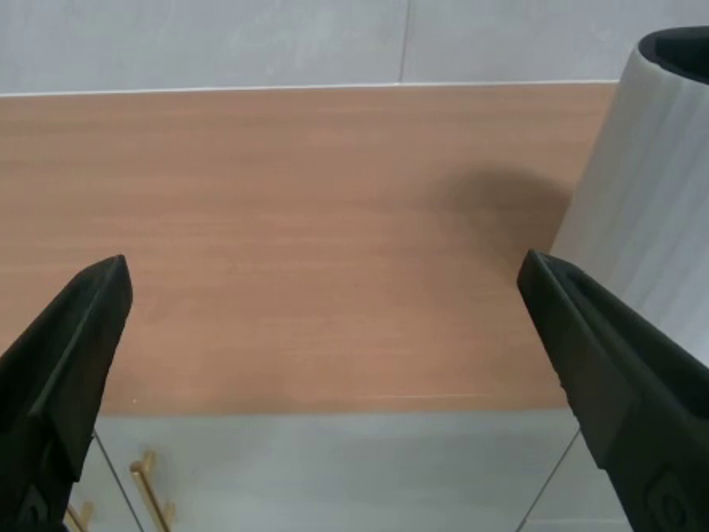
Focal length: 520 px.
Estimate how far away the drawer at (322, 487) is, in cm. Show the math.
Real size ≈ 40.2 cm
Endpoints: (124, 490), (542, 484)
Size in the image = sqrt((542 - 124)^2 + (490 - 484)^2) = 418 px
Depth = focal length * real size / size in the image = 520 * 40.2 / 418 = 50.0 cm
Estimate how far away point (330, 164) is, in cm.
63.0
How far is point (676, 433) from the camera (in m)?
0.076
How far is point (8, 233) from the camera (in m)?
0.524
